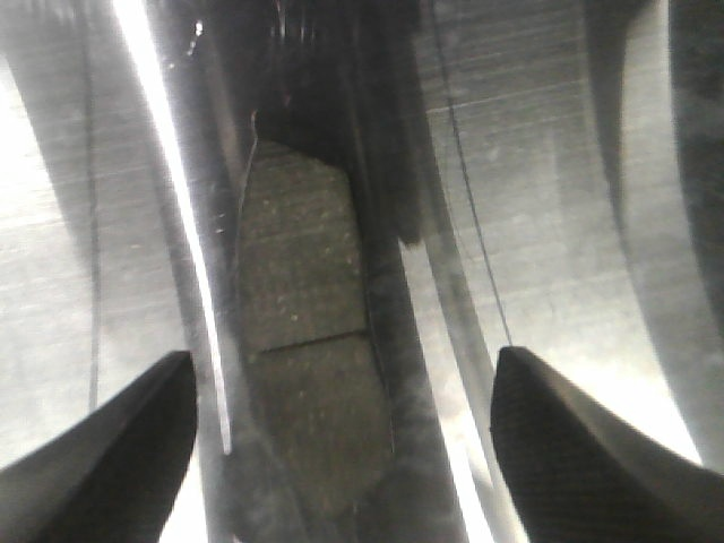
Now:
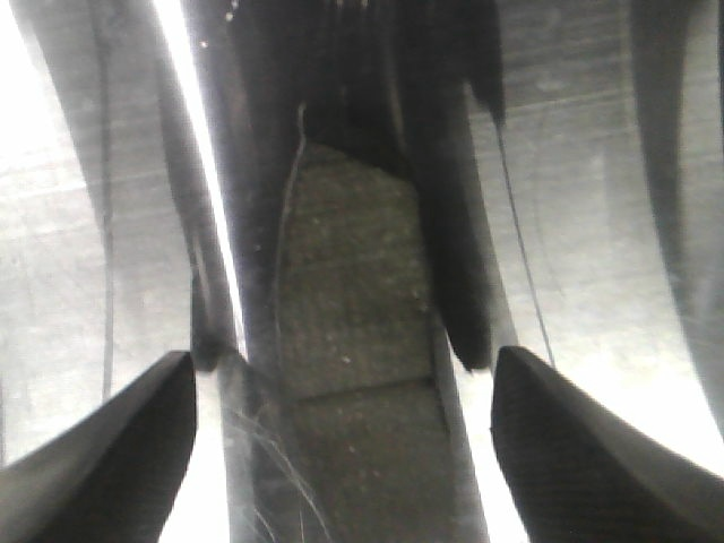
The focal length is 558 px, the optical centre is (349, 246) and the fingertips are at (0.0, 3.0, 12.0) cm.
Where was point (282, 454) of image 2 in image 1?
[245, 409]
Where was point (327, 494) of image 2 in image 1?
[281, 438]
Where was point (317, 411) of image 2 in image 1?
[271, 362]
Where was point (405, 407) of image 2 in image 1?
[344, 356]
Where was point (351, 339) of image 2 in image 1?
[297, 300]
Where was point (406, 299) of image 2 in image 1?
[342, 265]
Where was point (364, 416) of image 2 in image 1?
[311, 365]
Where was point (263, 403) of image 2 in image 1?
[227, 365]
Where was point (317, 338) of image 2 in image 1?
[270, 300]
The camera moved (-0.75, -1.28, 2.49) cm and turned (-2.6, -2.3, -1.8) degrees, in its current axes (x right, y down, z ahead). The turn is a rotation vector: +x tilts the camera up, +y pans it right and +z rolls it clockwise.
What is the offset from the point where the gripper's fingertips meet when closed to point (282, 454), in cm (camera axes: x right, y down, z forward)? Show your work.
Same point in image 1: (245, 409)
Lens distortion: small
With the camera's turn undone = (245, 409) rotated by (2.6, 2.3, 1.8) degrees = (265, 378)
Shift in y = 378 - 454 = -76 px
Pixels from centre = 378 - 246 = 132 px
Depth = (focal length * move down - pixels from centre * move ahead) / shift = (558 * (-1.28) - 132 * 2.49) / (-76) = (-714.24 - 328.68) / (-76) = -1042.92 / (-76) = 13.7 cm
Right of the camera = (x - centre x) * depth / focal length = (282 - 349) * 13.7 / 558 = -1.6 cm
Down from the camera = (y - centre y) * depth / focal length = (454 - 246) * 13.7 / 558 = 5.1 cm
Offset = (right, down, depth) - fingertips = (-1.6, 5.1, 13.7) - (0.0, 3.0, 12.0) = (-1.6, 2.1, 1.7) cm
Between the fingers? no
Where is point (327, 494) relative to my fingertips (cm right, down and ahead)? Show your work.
Same point in image 1: (281, 438)
Lens distortion: small
With the camera's turn undone = (281, 438) rotated by (2.6, 2.3, 1.8) degrees = (299, 408)
Shift in y = 408 - 494 = -86 px
Pixels from centre = 408 - 246 = 162 px
Depth = (focal length * move down - pixels from centre * move ahead) / shift = (558 * (-1.28) - 162 * 2.49) / (-86) = (-714.24 - 403.38) / (-86) = -1117.62 / (-86) = 13.0 cm
Right of the camera = (x - centre x) * depth / focal length = (327 - 349) * 13.0 / 558 = -0.5 cm
Down from the camera = (y - centre y) * depth / focal length = (494 - 246) * 13.0 / 558 = 5.8 cm
Offset = (right, down, depth) - fingertips = (-0.5, 5.8, 13.0) - (0.0, 3.0, 12.0) = (-0.5, 2.8, 1.0) cm
Between the fingers? no
